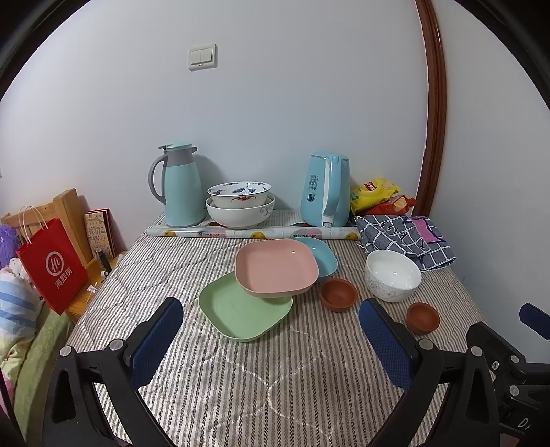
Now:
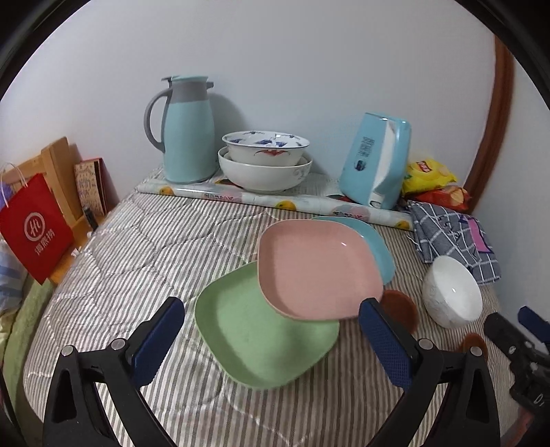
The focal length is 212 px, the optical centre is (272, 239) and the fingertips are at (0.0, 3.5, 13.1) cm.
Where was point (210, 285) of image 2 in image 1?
[207, 286]
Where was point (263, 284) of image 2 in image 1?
[240, 281]
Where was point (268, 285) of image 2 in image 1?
[244, 281]
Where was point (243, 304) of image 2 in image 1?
[230, 297]
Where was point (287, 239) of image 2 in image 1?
[255, 253]
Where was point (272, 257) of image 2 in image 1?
[246, 265]
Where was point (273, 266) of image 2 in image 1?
[247, 270]
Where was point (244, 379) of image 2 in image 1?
[233, 337]
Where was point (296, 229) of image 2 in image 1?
[260, 247]
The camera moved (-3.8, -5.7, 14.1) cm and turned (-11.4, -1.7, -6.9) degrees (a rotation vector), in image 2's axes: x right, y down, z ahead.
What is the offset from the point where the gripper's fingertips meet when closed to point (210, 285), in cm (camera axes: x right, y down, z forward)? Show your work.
Same point in image 1: (207, 286)
Lens distortion: small
With the camera's turn undone = (207, 286) rotated by (11.4, 1.7, 6.9) degrees = (213, 235)
Disparity in y = 235 - 285 = -50 px
Pixels from centre = 235 - 239 = -4 px
Depth = (focal length * move down - pixels from centre * move ahead) / disparity = (212 * (-5.7) - (-4) * 14.1) / (-50) = (-1208.4 - (-56.4)) / (-50) = -1152 / (-50) = 23.0 cm
Right of the camera ~ -7.0 cm
Down from the camera ~ 5.3 cm
From the fingertips = (right, down, depth) - fingertips = (-7.0, 5.3, 23.0) - (0.0, 3.5, 13.1) = (-7.0, 1.8, 9.9) cm
If I closed now, would that point be between the fingertips? no
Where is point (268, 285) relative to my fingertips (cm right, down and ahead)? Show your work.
Same point in image 1: (244, 281)
Lens distortion: small
With the camera's turn undone = (244, 281) rotated by (11.4, 1.7, 6.9) degrees = (249, 235)
Disparity in y = 235 - 285 = -50 px
Pixels from centre = 235 - 239 = -4 px
Depth = (focal length * move down - pixels from centre * move ahead) / disparity = (212 * (-5.7) - (-4) * 14.1) / (-50) = (-1208.4 - (-56.4)) / (-50) = -1152 / (-50) = 23.0 cm
Right of the camera = (x - centre x) * depth / focal length = (268 - 272) * 23.0 / 212 = -0.4 cm
Down from the camera = (y - centre y) * depth / focal length = (285 - 239) * 23.0 / 212 = 5.0 cm
From the fingertips = (right, down, depth) - fingertips = (-0.4, 5.0, 23.0) - (0.0, 3.5, 13.1) = (-0.4, 1.5, 9.9) cm
If I closed now, would that point be between the fingertips? no
